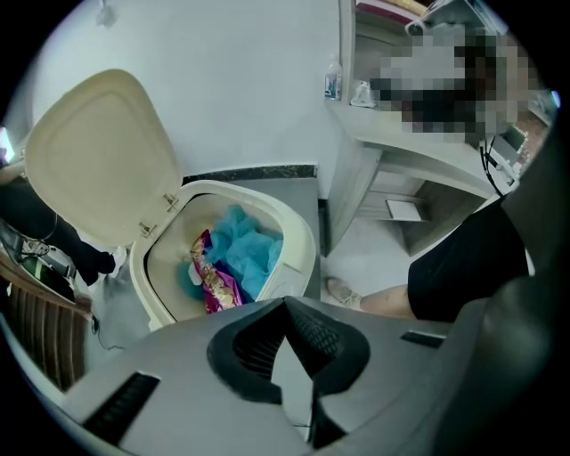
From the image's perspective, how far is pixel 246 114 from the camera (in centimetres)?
49.7

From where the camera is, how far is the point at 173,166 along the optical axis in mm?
180

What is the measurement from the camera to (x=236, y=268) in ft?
0.698

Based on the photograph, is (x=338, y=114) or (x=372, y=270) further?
(x=372, y=270)

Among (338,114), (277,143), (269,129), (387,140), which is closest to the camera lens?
(387,140)

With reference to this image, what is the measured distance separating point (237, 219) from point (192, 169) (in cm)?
87.2

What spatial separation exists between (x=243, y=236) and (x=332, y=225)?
578 millimetres

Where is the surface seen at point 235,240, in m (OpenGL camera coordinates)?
(-0.088, -0.021, -0.228)

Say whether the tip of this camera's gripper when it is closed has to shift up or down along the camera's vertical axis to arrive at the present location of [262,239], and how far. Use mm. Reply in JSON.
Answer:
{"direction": "up", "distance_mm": 36}

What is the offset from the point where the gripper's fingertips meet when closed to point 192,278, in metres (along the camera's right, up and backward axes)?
(-0.199, -0.050, -0.126)

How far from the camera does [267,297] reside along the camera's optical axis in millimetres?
105

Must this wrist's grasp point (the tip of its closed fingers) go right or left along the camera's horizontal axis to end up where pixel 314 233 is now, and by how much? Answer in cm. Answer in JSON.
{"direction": "right", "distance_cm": 12.6}

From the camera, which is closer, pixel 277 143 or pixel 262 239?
pixel 262 239

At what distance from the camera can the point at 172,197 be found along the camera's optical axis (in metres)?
0.200

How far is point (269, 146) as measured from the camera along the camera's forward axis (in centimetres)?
64.1

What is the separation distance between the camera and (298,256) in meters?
0.126

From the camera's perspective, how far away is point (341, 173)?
0.531 meters

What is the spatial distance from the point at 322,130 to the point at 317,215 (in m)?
0.412

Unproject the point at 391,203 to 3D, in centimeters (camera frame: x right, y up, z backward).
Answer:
(59.6, 13.9, -63.6)

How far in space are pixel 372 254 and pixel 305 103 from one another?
36.44 inches

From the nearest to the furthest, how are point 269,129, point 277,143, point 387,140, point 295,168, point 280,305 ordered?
point 280,305 < point 387,140 < point 269,129 < point 277,143 < point 295,168

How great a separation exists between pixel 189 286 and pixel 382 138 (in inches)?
19.32

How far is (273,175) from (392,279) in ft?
3.302

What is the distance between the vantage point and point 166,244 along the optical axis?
0.719 ft

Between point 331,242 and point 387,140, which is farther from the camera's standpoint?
point 331,242

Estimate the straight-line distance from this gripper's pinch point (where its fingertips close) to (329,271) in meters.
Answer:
0.751

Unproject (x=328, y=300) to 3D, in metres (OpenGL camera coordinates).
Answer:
(0.247, -0.419, -0.702)
